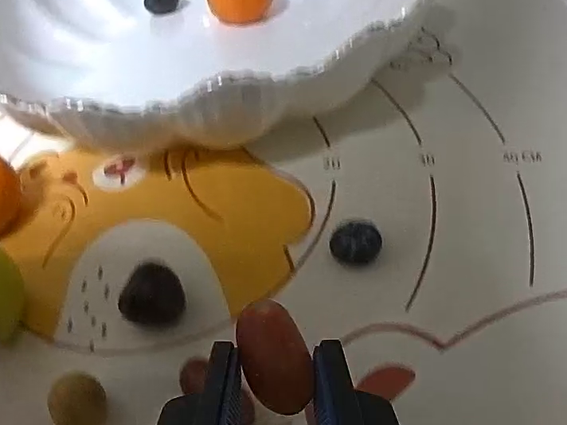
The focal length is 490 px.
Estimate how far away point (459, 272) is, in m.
0.199
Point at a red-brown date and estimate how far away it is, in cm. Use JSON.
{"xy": [274, 368], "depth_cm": 11.3}
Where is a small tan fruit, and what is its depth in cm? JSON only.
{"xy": [79, 400], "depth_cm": 15.8}
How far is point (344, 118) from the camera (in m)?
0.264
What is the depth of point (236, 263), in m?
0.212
